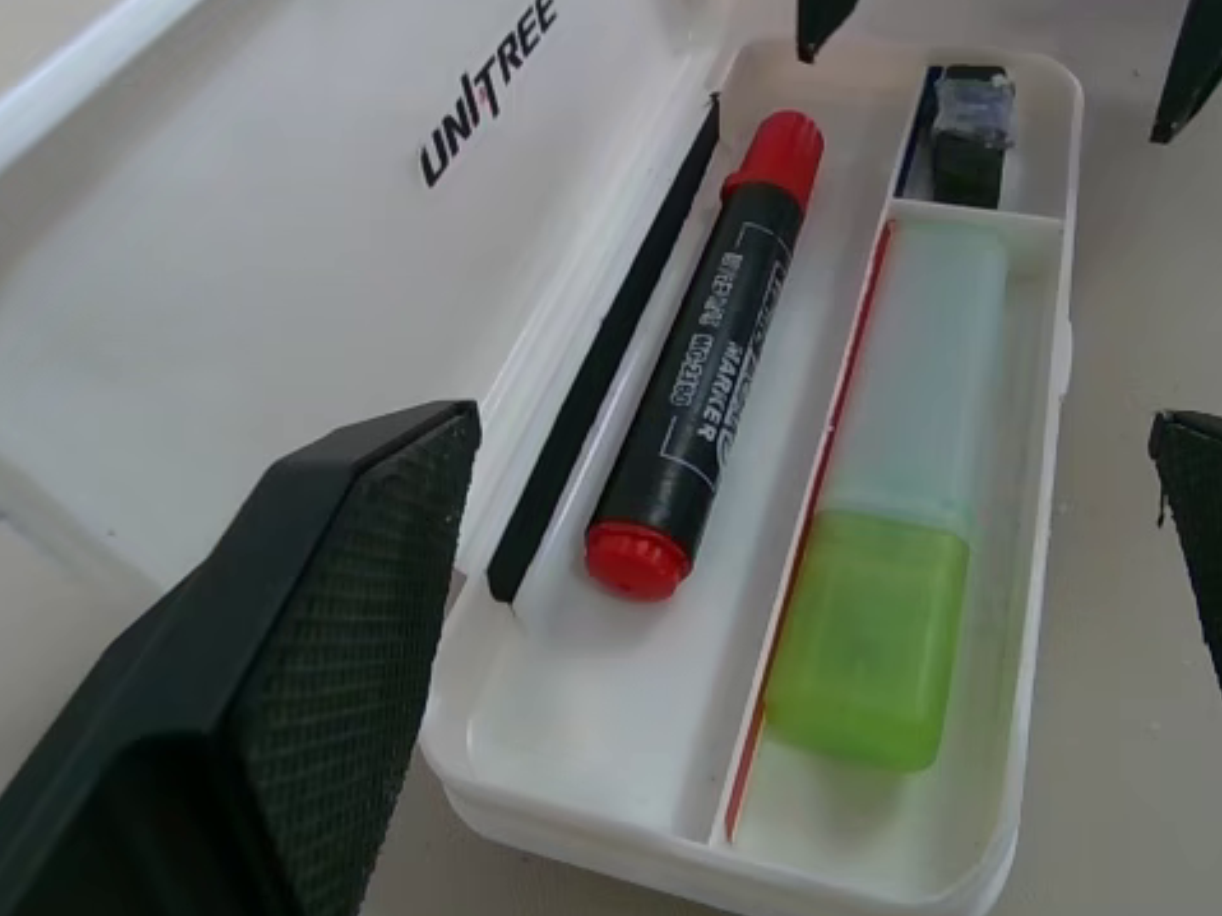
i wonder if the green highlighter is wider than 5.5 centimeters
1: No
2: Yes
Answer:
1
Estimate depth: the red marker.
1: 3 centimeters
2: 6 centimeters
3: 11 centimeters
4: 19 centimeters
Answer:
4
Along the viewing direction, how far away is the green highlighter?
1: 54 centimeters
2: 30 centimeters
3: 17 centimeters
Answer:
3
